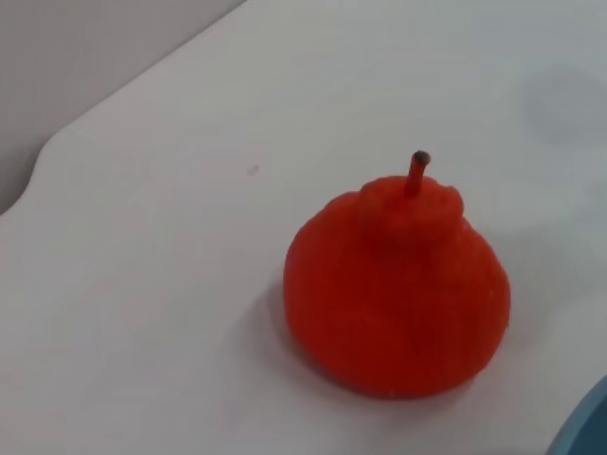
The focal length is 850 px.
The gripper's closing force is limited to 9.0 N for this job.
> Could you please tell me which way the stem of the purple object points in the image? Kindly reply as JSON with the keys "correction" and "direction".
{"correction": "The object with the stem is red, not purple", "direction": "up"}
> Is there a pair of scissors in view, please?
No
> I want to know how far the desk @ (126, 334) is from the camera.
33.7 cm.
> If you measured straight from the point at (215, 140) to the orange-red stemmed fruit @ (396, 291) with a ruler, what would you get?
17.3 cm.
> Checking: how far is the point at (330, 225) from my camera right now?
31.3 cm.
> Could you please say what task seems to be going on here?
Possibly picking up an object
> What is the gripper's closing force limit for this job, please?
9.0 N
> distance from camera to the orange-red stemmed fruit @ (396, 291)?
29.3 cm.
